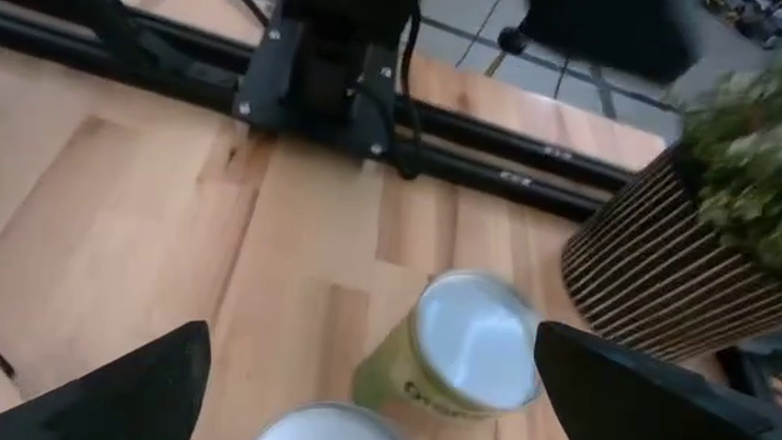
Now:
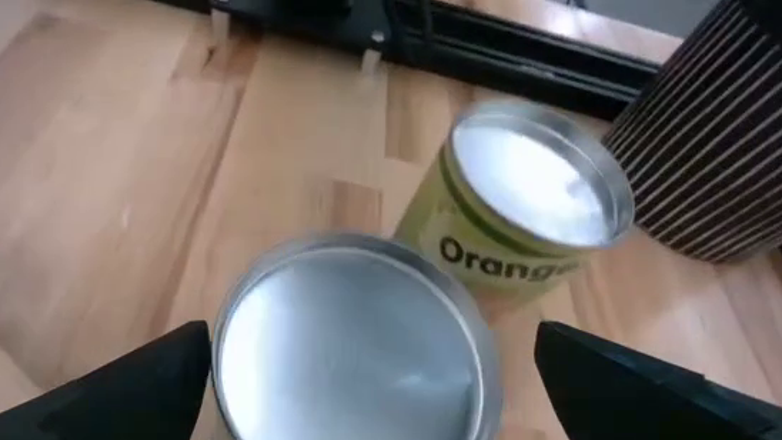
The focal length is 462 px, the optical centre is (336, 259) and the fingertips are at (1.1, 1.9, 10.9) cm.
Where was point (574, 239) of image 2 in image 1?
[497, 402]
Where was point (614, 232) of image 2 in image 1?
[529, 398]
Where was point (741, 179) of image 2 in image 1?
[671, 307]
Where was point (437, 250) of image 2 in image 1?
[402, 388]
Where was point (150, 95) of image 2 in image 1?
[178, 197]
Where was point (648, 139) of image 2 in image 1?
[601, 259]
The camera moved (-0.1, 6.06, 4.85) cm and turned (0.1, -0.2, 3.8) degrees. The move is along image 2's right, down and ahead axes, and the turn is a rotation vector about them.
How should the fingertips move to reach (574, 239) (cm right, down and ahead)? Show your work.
Same point in image 1: (497, 402)
Lens distortion: small
Corrected for the turn = (497, 402) rotated by (-0.1, 0.2, -3.8) degrees = (508, 392)
Disparity in y = 392 - 239 = 153 px
Pixels from centre = 392 - 259 = 133 px
Depth = (focal length * move down - pixels from centre * move ahead) / disparity = (462 * 6.06 - 133 * 4.85) / 153 = (2799.72 - 645.05) / 153 = 2154.67 / 153 = 14.1 cm
Right of the camera = (x - centre x) * depth / focal length = (574 - 336) * 14.1 / 462 = 7.3 cm
Down from the camera = (y - centre y) * depth / focal length = (239 - 259) * 14.1 / 462 = -0.6 cm
Offset = (right, down, depth) - fingertips = (7.3, -0.6, 14.1) - (1.1, 1.9, 10.9) = (6.2, -2.5, 3.2) cm
Is that point where the fingertips would close? no
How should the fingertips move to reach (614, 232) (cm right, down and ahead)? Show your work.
Same point in image 1: (529, 398)
Lens distortion: small
Corrected for the turn = (529, 398) rotated by (-0.1, 0.2, -3.8) degrees = (540, 386)
Disparity in y = 386 - 232 = 154 px
Pixels from centre = 386 - 259 = 127 px
Depth = (focal length * move down - pixels from centre * move ahead) / disparity = (462 * 6.06 - 127 * 4.85) / 154 = (2799.72 - 615.95) / 154 = 2183.77 / 154 = 14.2 cm
Right of the camera = (x - centre x) * depth / focal length = (614 - 336) * 14.2 / 462 = 8.5 cm
Down from the camera = (y - centre y) * depth / focal length = (232 - 259) * 14.2 / 462 = -0.8 cm
Offset = (right, down, depth) - fingertips = (8.5, -0.8, 14.2) - (1.1, 1.9, 10.9) = (7.4, -2.7, 3.3) cm
Is that point where the fingertips would close? no
